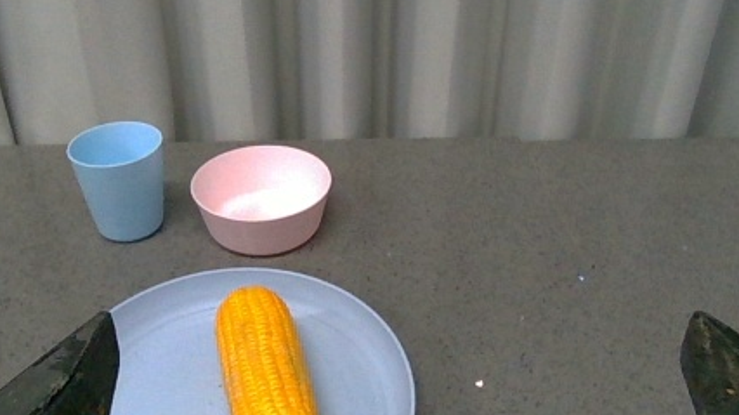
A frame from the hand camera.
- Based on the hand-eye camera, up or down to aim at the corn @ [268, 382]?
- Down
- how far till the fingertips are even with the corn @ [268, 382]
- Around 20.2 centimetres
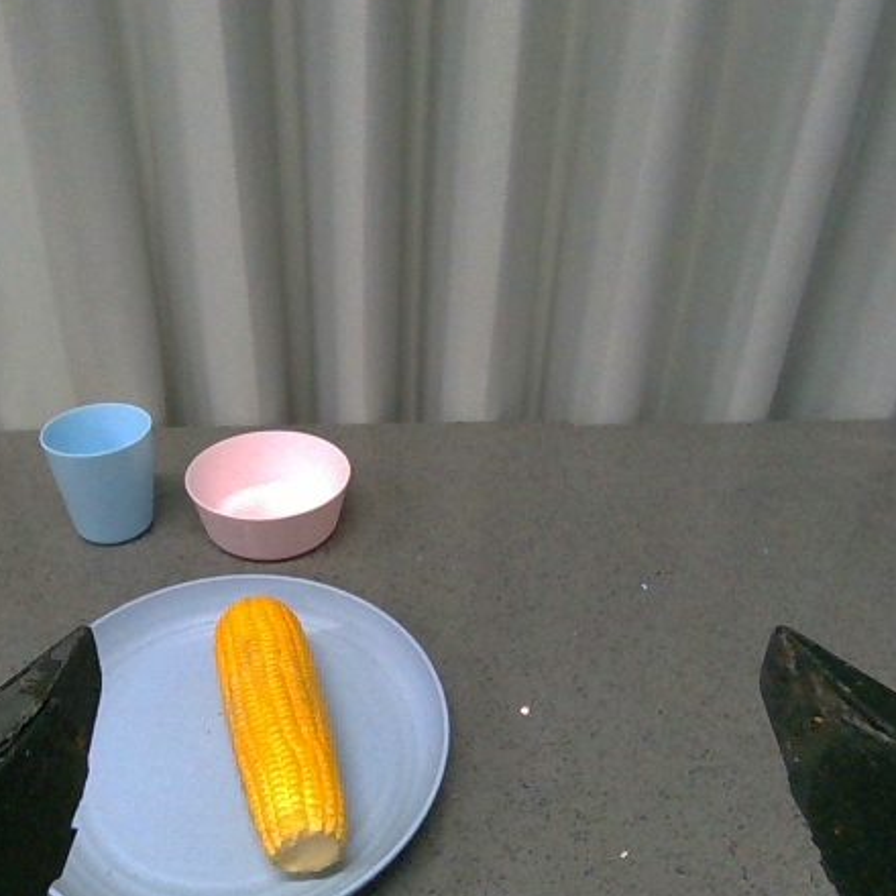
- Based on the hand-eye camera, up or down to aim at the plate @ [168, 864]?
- Down
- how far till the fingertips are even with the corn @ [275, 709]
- Around 20.2 centimetres
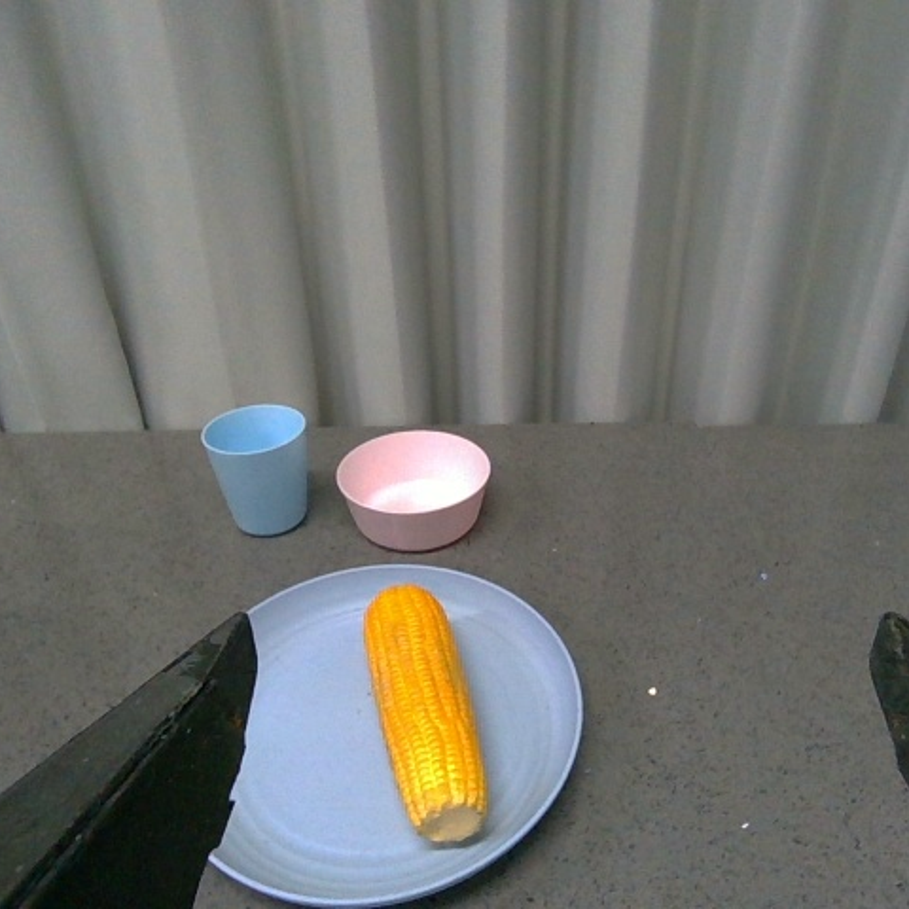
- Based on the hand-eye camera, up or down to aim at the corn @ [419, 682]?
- Down
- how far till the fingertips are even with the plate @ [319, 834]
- Around 14.9 centimetres
